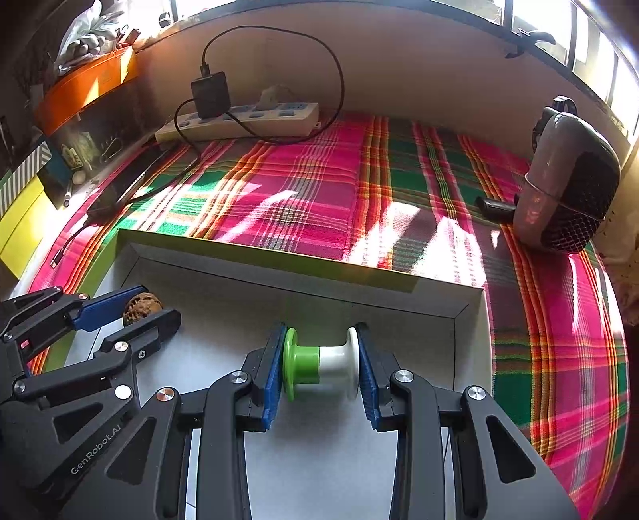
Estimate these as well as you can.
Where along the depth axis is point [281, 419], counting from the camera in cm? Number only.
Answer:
10.3
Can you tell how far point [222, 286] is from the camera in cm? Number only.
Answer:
14.7
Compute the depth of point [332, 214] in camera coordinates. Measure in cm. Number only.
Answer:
18.6
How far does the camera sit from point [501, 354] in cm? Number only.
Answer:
11.6
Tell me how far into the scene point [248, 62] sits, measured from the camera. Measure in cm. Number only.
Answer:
28.4
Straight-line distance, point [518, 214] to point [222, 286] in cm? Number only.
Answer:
24.4
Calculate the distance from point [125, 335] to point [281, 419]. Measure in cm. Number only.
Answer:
8.8
